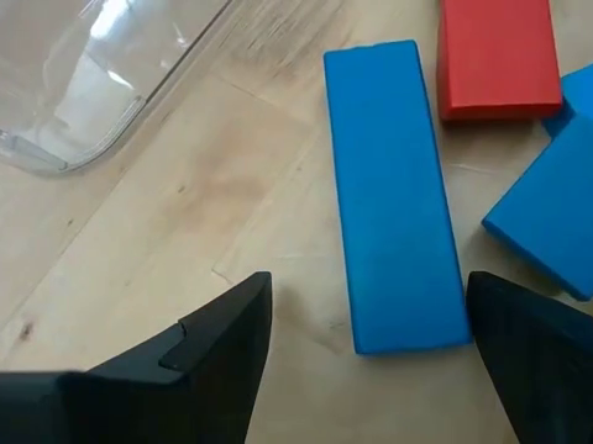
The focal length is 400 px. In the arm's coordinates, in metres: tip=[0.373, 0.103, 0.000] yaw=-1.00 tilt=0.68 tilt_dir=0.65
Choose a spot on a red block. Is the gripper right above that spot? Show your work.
Red block: at (493, 56)
Going straight down, the gripper lands at: (366, 295)
Offset right in the image ≈ 0.037 m
Offset up in the image ≈ 0.064 m
Image right, in the arm's axes = (cos(yaw), sin(yaw)) = (cos(-1.00), sin(-1.00)) = (0.540, -0.841)
Image up, in the arm's axes = (-sin(yaw), cos(yaw)) = (0.841, 0.540)
Move = offset right · image right + offset up · image up = 0.037 · (0.540, -0.841) + 0.064 · (0.841, 0.540) = (0.074, 0.003) m
New position = tip + move = (0.373, 0.103) + (0.074, 0.003) = (0.447, 0.106) m
Length of the move = √(0.074² + 0.003²) = 0.074 m
Lined up (within 0.02 m)? 0.074 ≥ 0.02, so no
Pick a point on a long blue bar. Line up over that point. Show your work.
Long blue bar: at (391, 185)
Going straight down, the gripper lands at: (366, 295)
Offset right in the image ≈ 0.007 m
Offset up in the image ≈ 0.028 m
Image right, in the arm's axes = (cos(yaw), sin(yaw)) = (cos(-1.00), sin(-1.00)) = (0.540, -0.841)
Image up, in the arm's axes = (-sin(yaw), cos(yaw)) = (0.841, 0.540)
Move = offset right · image right + offset up · image up = 0.007 · (0.540, -0.841) + 0.028 · (0.841, 0.540) = (0.027, 0.009) m
New position = tip + move = (0.373, 0.103) + (0.027, 0.009) = (0.400, 0.112) m
Length of the move = √(0.027² + 0.009²) = 0.028 m
Lined up already (within 0.02 m)? 0.028 ≥ 0.02, so no
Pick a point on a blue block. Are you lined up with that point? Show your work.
Blue block: at (578, 202)
Going straight down, the gripper lands at: (366, 295)
Offset right in the image ≈ 0.052 m
Offset up in the image ≈ 0.019 m
Image right, in the arm's axes = (cos(yaw), sin(yaw)) = (cos(-1.00), sin(-1.00)) = (0.540, -0.841)
Image up, in the arm's axes = (-sin(yaw), cos(yaw)) = (0.841, 0.540)
Move = offset right · image right + offset up · image up = 0.052 · (0.540, -0.841) + 0.019 · (0.841, 0.540) = (0.044, -0.033) m
New position = tip + move = (0.373, 0.103) + (0.044, -0.033) = (0.417, 0.070) m
Length of the move = √(0.044² + (-0.033)²) = 0.055 m
Lined up (within 0.02 m)? 0.055 ≥ 0.02, so no
